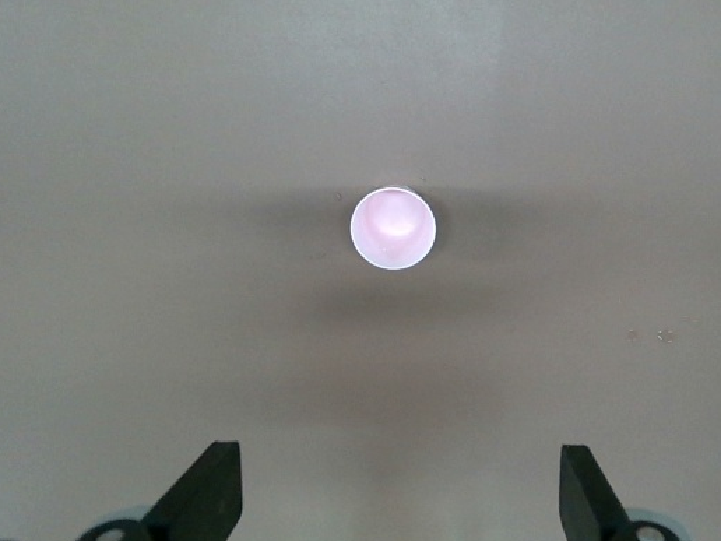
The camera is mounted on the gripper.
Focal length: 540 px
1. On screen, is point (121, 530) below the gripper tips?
yes
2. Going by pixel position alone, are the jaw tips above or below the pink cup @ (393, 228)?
below
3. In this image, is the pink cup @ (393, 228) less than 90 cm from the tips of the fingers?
yes
